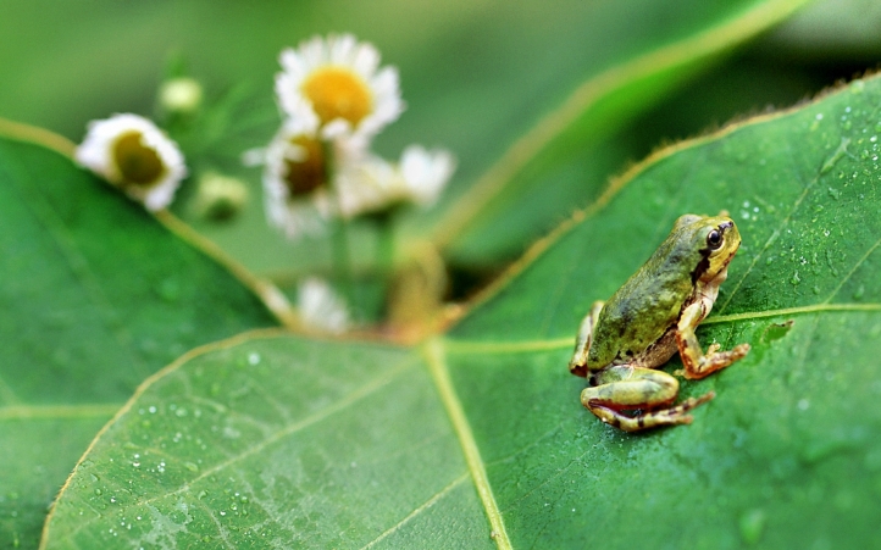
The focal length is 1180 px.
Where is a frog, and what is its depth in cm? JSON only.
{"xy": [657, 328], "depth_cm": 13.3}
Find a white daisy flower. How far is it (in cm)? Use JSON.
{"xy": [339, 87], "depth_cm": 16.6}
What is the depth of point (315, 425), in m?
0.14
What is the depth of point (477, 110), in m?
0.24
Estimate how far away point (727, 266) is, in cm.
13.2
